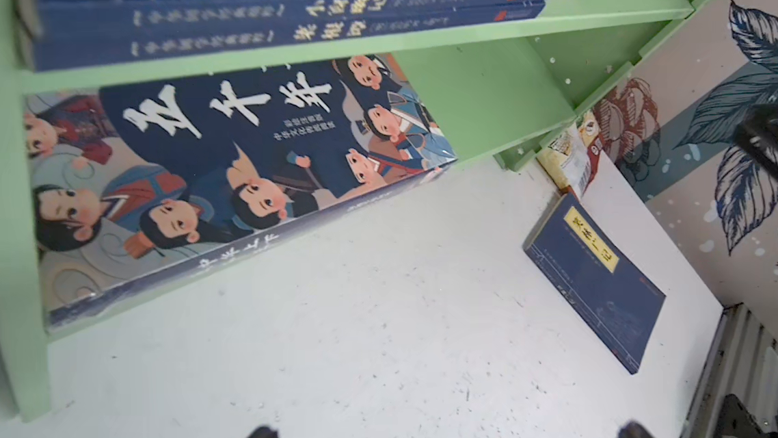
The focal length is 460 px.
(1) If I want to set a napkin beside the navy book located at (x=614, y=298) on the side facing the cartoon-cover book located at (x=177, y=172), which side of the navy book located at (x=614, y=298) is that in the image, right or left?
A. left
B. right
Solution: A. left
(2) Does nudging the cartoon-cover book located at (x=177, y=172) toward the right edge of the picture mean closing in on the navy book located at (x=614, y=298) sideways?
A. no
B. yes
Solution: B. yes
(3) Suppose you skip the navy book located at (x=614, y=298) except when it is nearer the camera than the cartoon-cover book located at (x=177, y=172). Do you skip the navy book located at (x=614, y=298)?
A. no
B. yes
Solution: B. yes
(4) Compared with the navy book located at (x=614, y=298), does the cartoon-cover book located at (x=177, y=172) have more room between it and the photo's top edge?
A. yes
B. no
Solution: B. no
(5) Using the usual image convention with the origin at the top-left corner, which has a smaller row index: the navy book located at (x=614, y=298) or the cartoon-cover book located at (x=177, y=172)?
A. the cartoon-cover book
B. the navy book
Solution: A. the cartoon-cover book
